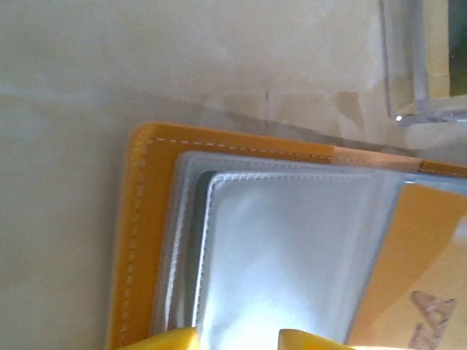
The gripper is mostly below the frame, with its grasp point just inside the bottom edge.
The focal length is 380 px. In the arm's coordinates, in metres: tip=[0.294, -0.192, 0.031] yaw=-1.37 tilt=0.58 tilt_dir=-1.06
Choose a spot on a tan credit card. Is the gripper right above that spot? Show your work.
Tan credit card: at (457, 253)
Spot straight below the gripper: (218, 325)
Gap right in the picture ≈ 0.081 m
Gap up in the picture ≈ 0.010 m
Picture right, in the arm's axes = (cos(yaw), sin(yaw)) = (cos(-1.37), sin(-1.37)) = (0.199, -0.980)
Picture up, in the arm's axes = (-sin(yaw), cos(yaw)) = (0.980, 0.199)
Move = gap right × picture right + gap up × picture up = 0.081 × (0.199, -0.980) + 0.010 × (0.980, 0.199) = (0.026, -0.077) m
New position = tip + move = (0.294, -0.192) + (0.026, -0.077) = (0.320, -0.269) m
Distance to move = √(0.026² + (-0.077)²) = 0.081 m
Lined up (within 0.02 m)? 0.081 ≥ 0.02, so no
